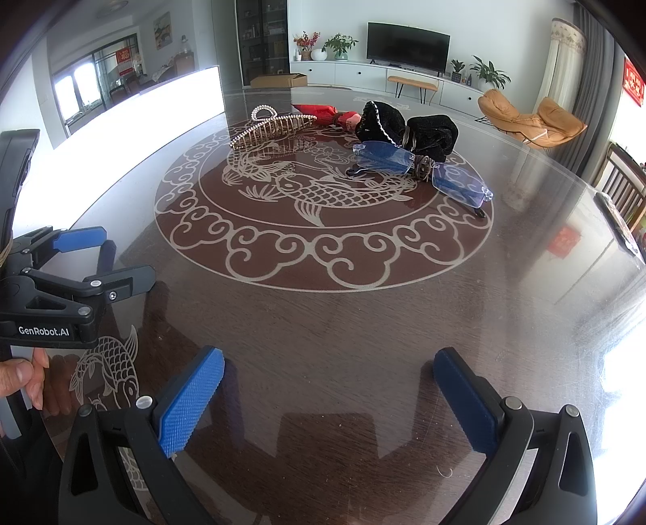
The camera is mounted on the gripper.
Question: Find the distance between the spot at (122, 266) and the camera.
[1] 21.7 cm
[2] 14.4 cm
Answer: 2

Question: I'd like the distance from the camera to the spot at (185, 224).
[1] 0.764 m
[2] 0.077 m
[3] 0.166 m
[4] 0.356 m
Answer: 3

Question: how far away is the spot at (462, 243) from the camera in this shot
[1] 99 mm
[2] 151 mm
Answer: 2

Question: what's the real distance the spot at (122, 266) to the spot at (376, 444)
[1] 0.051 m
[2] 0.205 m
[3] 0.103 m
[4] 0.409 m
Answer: 2

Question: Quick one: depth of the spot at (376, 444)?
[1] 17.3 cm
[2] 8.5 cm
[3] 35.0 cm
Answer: 2

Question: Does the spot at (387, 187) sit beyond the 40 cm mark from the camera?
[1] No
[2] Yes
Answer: 1

